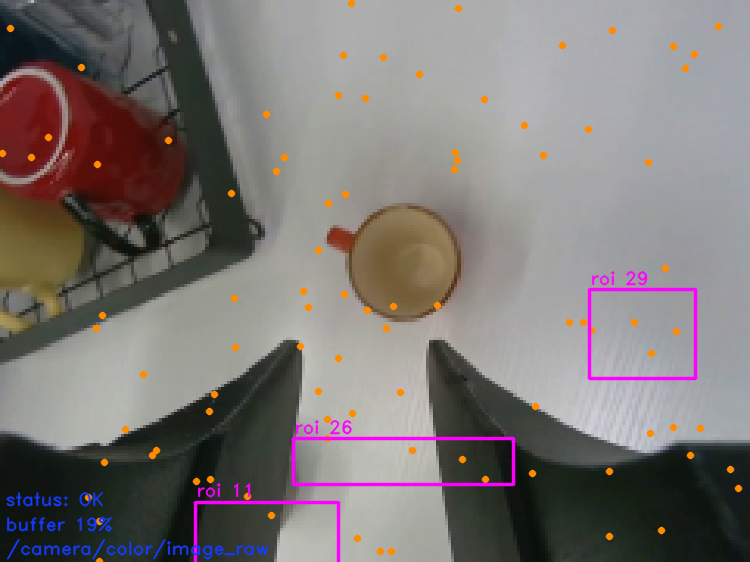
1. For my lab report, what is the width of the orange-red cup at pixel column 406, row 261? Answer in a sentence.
The span of the orange-red cup at pixel column 406, row 261 from edge to edge is 2.5 inches.
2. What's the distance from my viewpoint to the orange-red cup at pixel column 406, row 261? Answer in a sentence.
From where the picture was taken, the orange-red cup at pixel column 406, row 261 is about 12.0 inches away.
